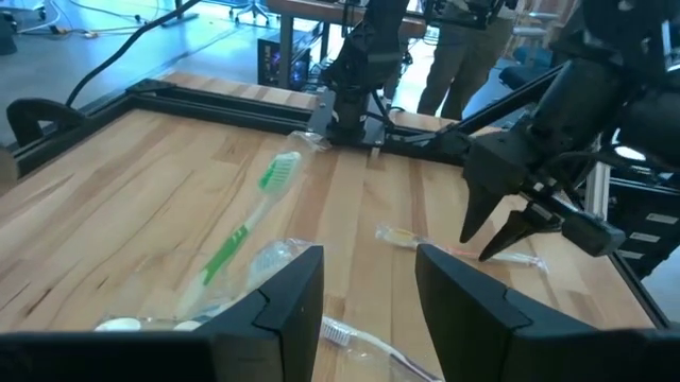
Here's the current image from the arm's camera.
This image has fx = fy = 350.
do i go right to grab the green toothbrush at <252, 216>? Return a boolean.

False

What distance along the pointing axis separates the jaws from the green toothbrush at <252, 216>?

111 mm more.

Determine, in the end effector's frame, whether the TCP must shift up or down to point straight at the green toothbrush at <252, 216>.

You'd move down.

